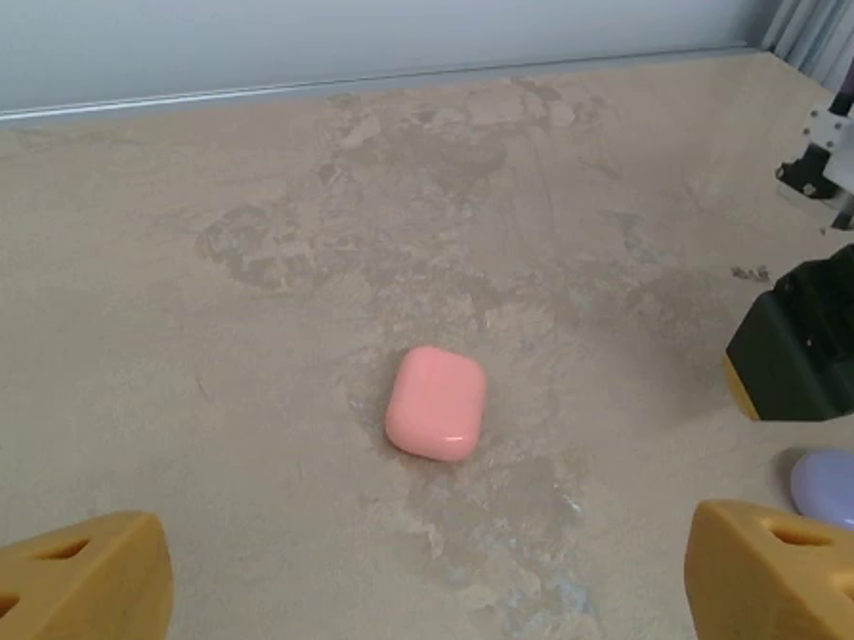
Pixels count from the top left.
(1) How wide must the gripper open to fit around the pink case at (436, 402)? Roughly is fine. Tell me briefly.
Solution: The pink case at (436, 402) is roughly 44 millimeters across.
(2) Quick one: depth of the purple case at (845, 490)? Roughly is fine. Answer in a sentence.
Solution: The z-distance from the camera to the purple case at (845, 490) is 356 millimeters.
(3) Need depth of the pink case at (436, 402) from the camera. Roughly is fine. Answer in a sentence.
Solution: From the viewpoint of this photo, the pink case at (436, 402) is 352 millimeters away.
